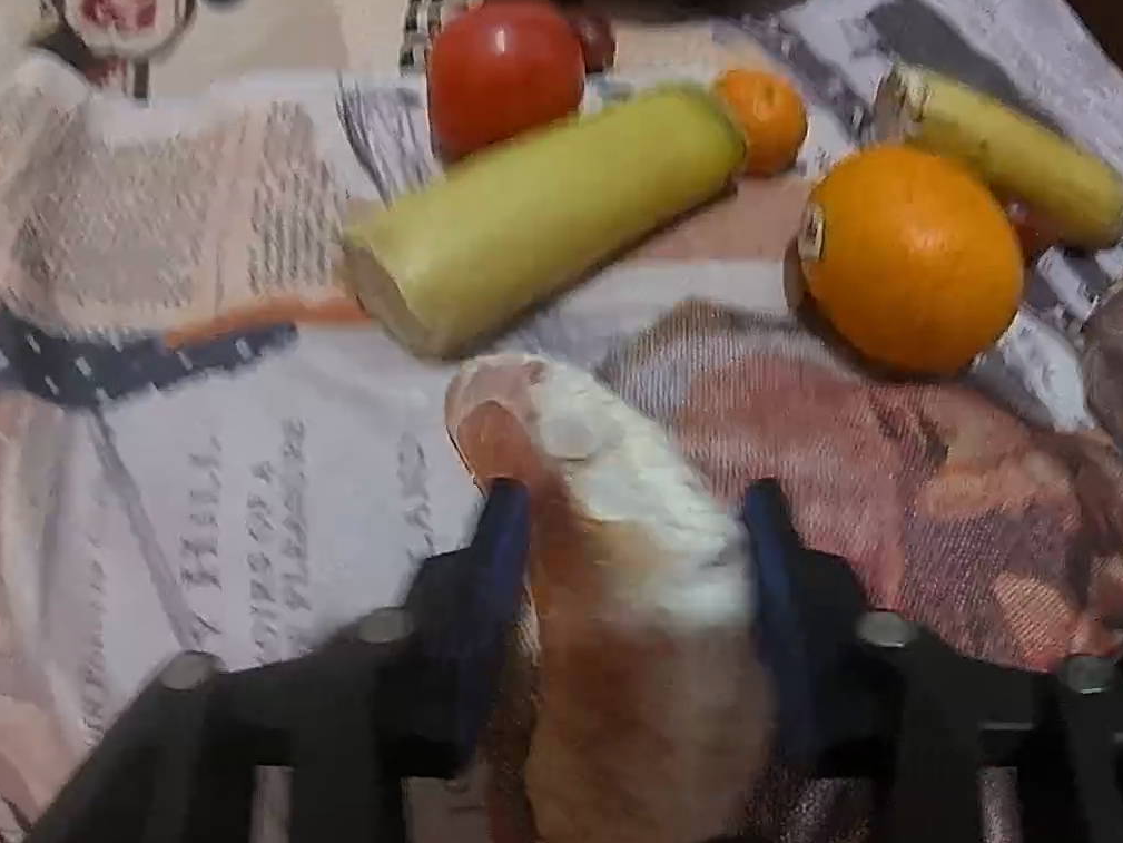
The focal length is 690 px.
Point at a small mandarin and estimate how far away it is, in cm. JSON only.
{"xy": [761, 121], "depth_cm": 19.4}
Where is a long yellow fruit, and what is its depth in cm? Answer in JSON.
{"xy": [550, 208], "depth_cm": 15.2}
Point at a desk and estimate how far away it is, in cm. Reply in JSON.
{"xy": [82, 386], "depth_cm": 12.8}
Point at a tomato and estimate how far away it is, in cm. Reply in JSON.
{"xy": [505, 75], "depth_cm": 16.9}
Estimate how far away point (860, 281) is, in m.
0.156
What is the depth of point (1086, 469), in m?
0.155
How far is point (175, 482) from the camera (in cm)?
12.3
